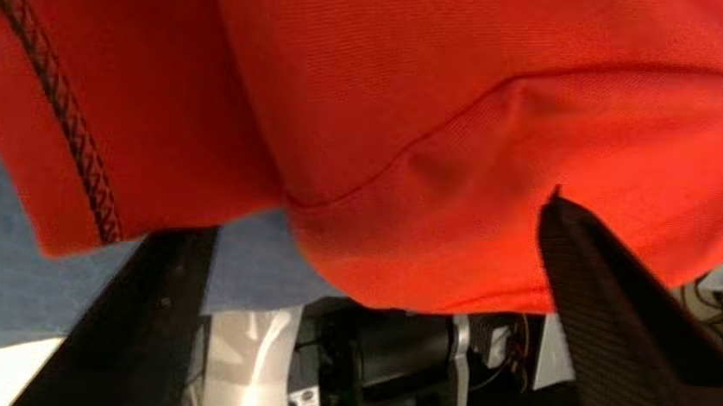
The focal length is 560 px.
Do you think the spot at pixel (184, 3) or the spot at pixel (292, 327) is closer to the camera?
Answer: the spot at pixel (184, 3)
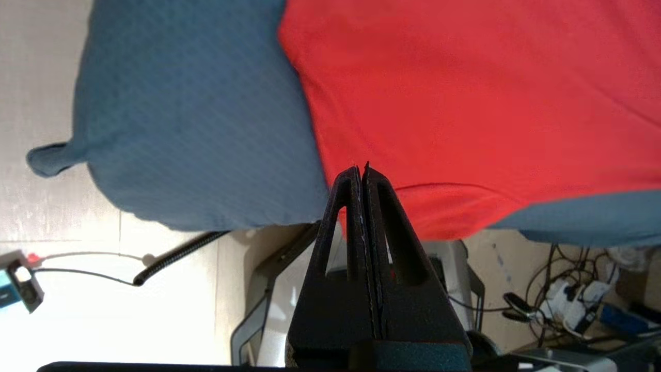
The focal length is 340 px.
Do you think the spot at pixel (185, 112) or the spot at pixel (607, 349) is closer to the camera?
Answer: the spot at pixel (185, 112)
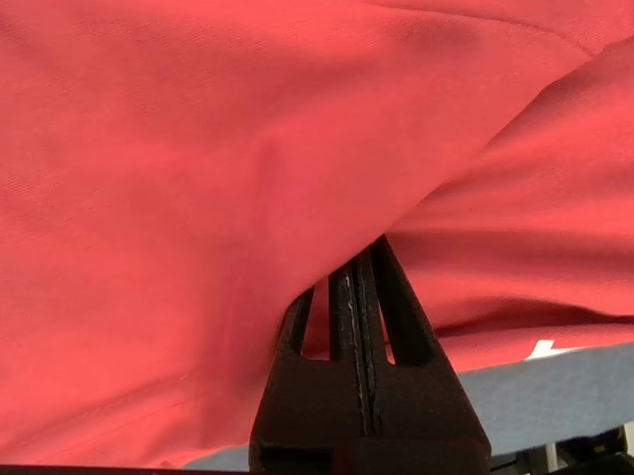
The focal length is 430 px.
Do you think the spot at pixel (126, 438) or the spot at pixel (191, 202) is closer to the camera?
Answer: the spot at pixel (191, 202)
